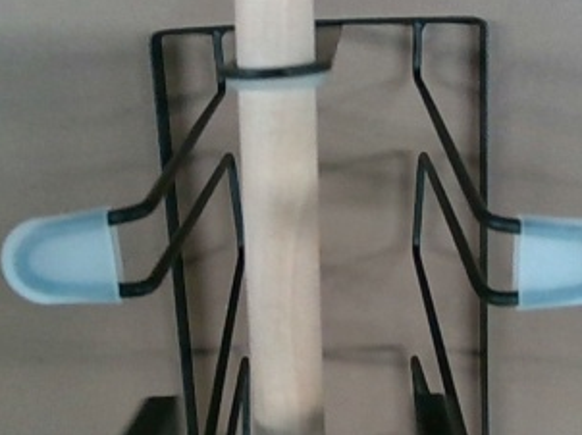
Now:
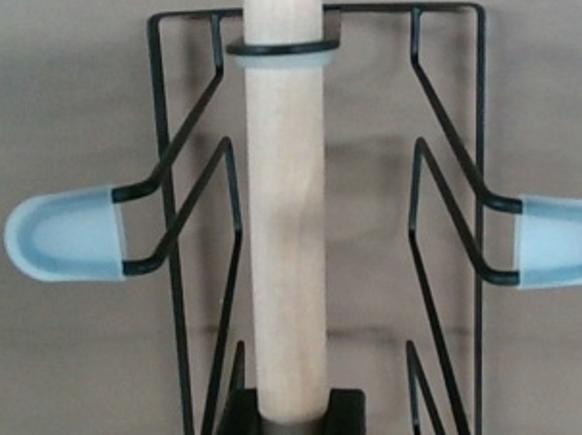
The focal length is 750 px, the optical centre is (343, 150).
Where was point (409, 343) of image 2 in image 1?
[414, 360]
